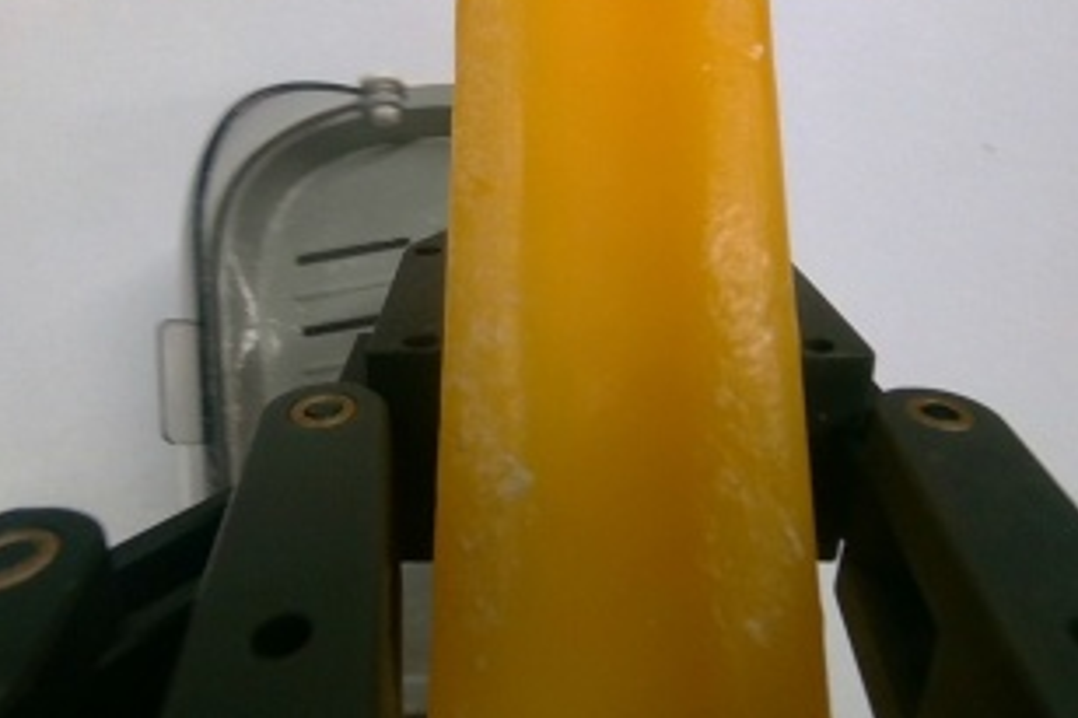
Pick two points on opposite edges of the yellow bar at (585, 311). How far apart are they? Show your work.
Physical span ≈ 3.4 cm
Opposite edges: (449, 311), (792, 311)
Span in the image = 792 − 449 = 343 px
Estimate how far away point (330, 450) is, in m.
0.07
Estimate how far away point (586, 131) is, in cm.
7.8
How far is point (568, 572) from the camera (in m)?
0.07
